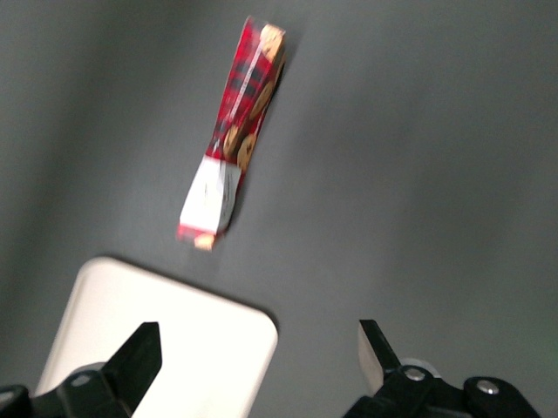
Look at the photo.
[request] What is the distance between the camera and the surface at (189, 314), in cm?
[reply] about 45.2 cm
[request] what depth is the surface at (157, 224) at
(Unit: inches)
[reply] about 17.0 in
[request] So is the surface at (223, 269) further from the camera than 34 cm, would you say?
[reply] yes
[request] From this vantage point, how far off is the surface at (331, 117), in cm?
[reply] about 42.3 cm
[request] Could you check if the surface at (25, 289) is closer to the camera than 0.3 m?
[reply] no
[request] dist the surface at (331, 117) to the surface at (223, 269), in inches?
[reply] about 9.4 in
